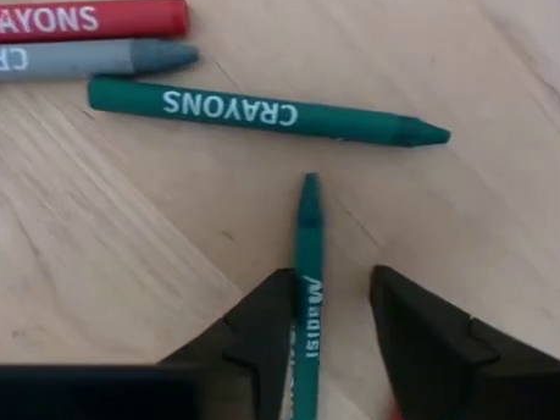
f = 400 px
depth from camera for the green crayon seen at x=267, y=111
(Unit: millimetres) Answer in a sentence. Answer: The distance from the camera to the green crayon seen at x=267, y=111 is 90mm.
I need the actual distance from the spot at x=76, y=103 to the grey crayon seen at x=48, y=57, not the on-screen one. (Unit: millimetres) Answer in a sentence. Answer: Measured in 3D, the distance from the spot at x=76, y=103 to the grey crayon seen at x=48, y=57 is 11mm.
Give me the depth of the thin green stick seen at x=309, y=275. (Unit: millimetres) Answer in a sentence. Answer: Relative to the camera, the thin green stick seen at x=309, y=275 sits at a depth of 97mm.
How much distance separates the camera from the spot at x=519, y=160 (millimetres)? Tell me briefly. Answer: The camera depth at the spot at x=519, y=160 is 93mm.
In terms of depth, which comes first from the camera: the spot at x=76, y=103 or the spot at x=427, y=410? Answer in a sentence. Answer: Comparing the spot at x=76, y=103 and the spot at x=427, y=410, the smaller distance from the camera belongs to the spot at x=427, y=410.
